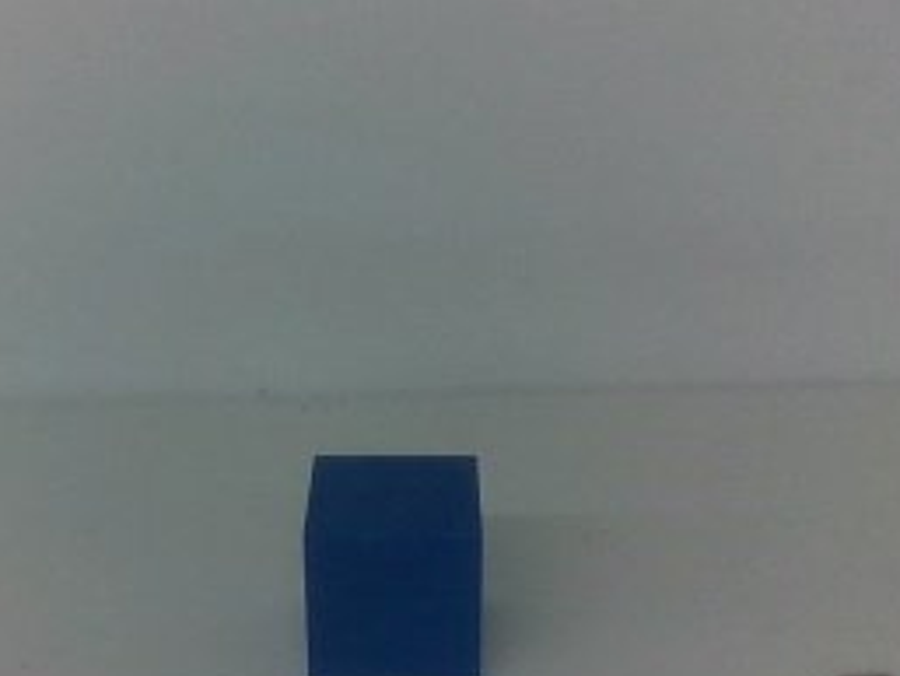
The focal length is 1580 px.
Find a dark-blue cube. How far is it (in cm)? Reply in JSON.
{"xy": [393, 569], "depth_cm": 43.6}
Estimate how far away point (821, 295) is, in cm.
61.0
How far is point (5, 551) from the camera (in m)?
0.533
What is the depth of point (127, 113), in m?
0.589
